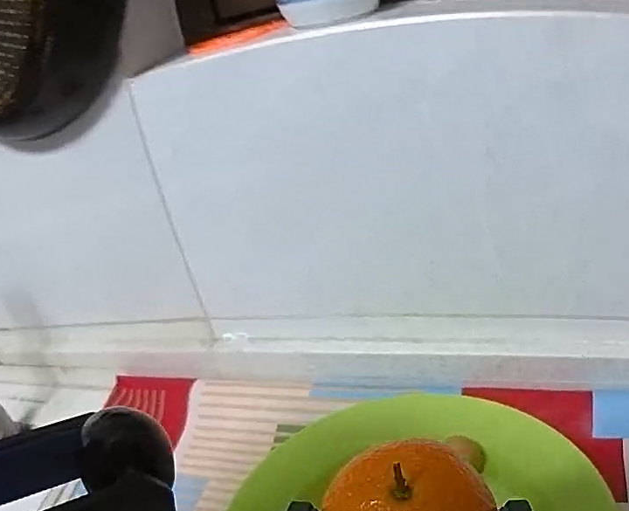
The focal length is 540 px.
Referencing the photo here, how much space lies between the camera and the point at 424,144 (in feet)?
0.93

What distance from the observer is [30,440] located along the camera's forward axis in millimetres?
132

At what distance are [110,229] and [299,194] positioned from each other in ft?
0.51

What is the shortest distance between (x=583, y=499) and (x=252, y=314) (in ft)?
0.83

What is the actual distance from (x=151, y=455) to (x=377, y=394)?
238 millimetres

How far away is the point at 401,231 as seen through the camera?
0.31 meters

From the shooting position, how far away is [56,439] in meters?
0.14

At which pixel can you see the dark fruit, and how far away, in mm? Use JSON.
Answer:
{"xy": [127, 447], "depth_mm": 130}

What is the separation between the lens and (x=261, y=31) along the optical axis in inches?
12.29

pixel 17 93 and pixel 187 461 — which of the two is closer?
pixel 17 93

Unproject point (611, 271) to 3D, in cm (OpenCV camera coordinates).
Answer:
(17.1, 0.3, 27.9)

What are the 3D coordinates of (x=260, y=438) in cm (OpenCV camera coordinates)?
(-3.9, 12.3, 35.4)

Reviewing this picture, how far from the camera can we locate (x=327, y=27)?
0.27 metres

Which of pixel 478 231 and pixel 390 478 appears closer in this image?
pixel 390 478

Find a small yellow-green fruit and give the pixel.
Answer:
(468, 452)

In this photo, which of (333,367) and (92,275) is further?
(92,275)

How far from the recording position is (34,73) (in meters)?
0.29

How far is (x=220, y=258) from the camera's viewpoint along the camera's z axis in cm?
36.8

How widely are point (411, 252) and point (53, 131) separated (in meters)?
0.27
